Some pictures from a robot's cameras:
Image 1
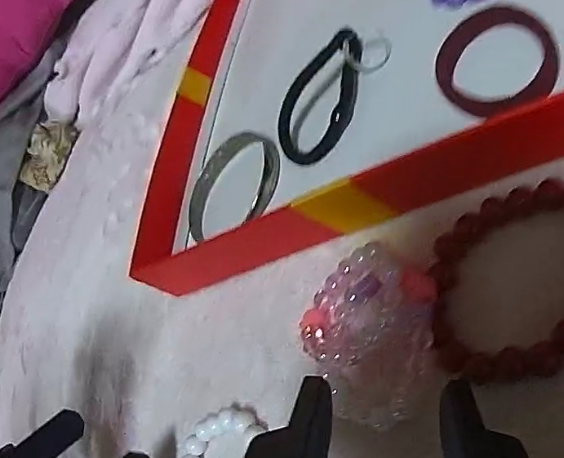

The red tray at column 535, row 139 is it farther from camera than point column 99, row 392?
No.

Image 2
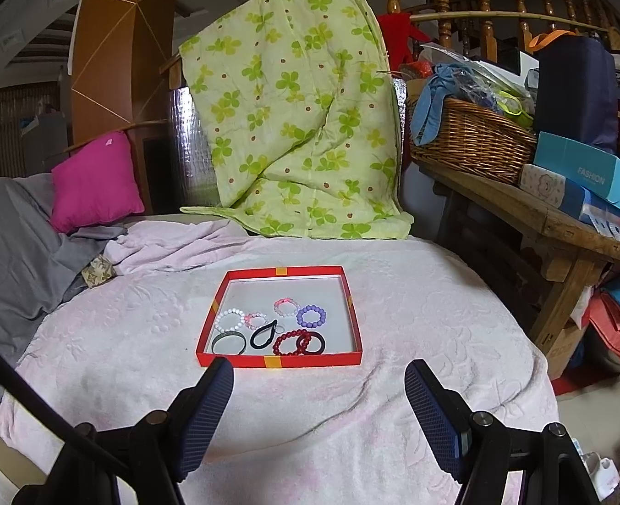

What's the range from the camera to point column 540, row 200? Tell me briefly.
20.6 in, roughly.

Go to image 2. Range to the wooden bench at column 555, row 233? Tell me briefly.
Around 14.8 in.

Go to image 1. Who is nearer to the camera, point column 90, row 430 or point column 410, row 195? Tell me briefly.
Pretty sure it's point column 410, row 195.

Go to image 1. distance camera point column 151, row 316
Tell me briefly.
Somewhere near 11.2 in.

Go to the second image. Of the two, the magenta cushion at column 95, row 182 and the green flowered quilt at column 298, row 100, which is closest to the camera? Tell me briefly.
the magenta cushion

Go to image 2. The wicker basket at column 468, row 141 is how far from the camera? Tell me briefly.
Close to 26.5 in.

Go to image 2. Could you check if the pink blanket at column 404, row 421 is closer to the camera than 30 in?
Yes.

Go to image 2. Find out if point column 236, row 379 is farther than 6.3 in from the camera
Yes.

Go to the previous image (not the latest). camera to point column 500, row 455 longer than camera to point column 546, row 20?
No.

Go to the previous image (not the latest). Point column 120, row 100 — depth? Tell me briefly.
24.3 in, roughly.

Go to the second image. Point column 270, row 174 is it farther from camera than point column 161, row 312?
Yes.

